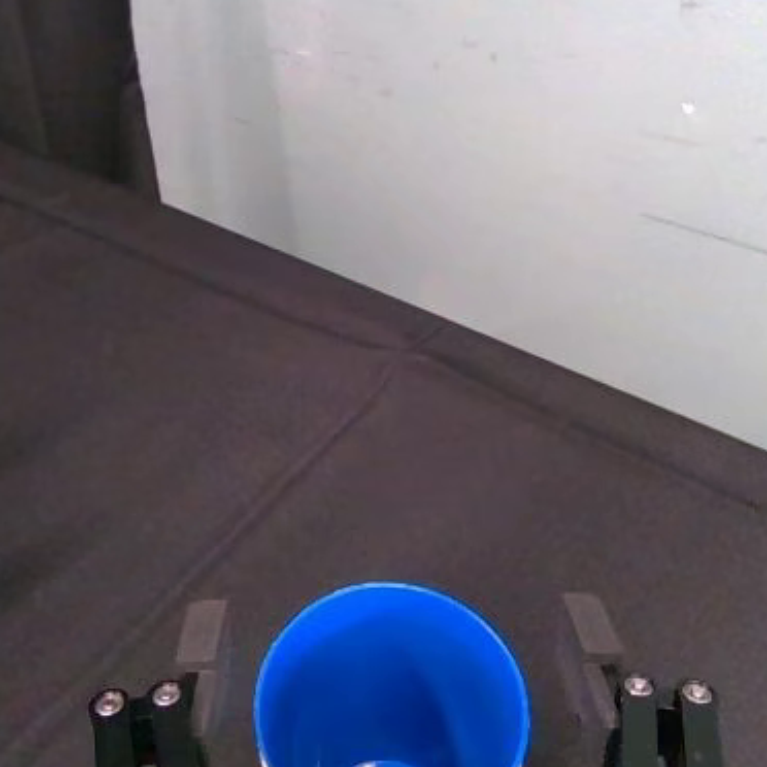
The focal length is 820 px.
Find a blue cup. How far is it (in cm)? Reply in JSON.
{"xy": [386, 687], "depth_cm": 22.6}
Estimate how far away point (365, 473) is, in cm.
36.8
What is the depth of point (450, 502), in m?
0.354
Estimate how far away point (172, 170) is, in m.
0.986
